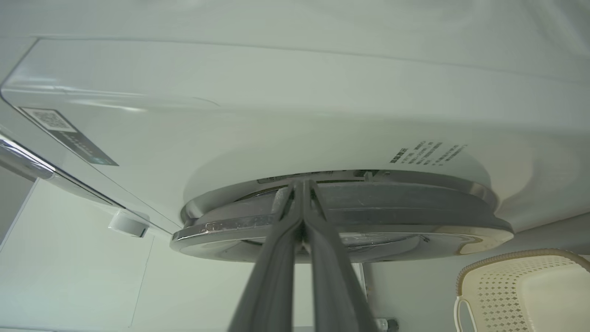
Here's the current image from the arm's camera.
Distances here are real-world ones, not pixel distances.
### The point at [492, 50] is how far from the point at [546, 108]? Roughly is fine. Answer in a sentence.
They're about 59 mm apart.

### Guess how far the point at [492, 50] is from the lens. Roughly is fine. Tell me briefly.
173 mm.

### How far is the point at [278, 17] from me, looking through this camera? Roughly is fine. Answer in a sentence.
It's 138 mm away.

